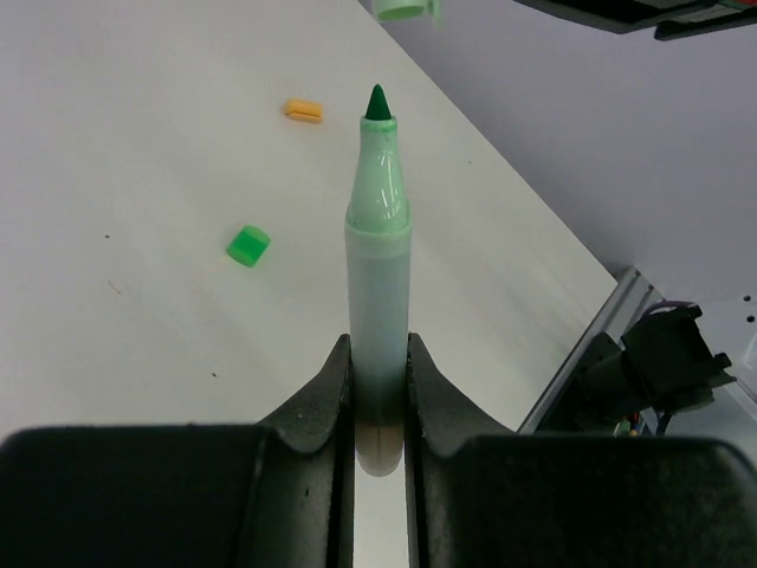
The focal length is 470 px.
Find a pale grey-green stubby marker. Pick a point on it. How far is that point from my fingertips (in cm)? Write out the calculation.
Where the fingertips would meet: pixel (380, 344), depth ≈ 14.9 cm
Pale grey-green stubby marker: pixel (380, 218), depth ≈ 9.3 cm
Ahead = object depth - fingertip depth = 9.3 - 14.9 = -5.6 cm
Right of the fingertips ≈ 0.1 cm
Down from the fingertips ≈ -3.2 cm
Straight-line distance = sqrt(ahead^2 + right^2 + down^2) = sqrt((-5.6)^2 + 0.1^2 + (-3.2)^2) = 6.5 cm
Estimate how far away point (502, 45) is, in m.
0.720
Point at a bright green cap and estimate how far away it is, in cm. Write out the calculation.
Location: (251, 243)
Opposite edges: (237, 260), (260, 230)
Apparent size = sqrt((260 - 237)^2 + (260 - 230)^2) = 38 px
Physical size ≈ 3.4 cm
Depth = focal length * physical size / apparent size = 470 * 3.4 / 38 = 42.1 cm
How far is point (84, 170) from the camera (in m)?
0.374
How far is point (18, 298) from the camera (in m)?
0.304
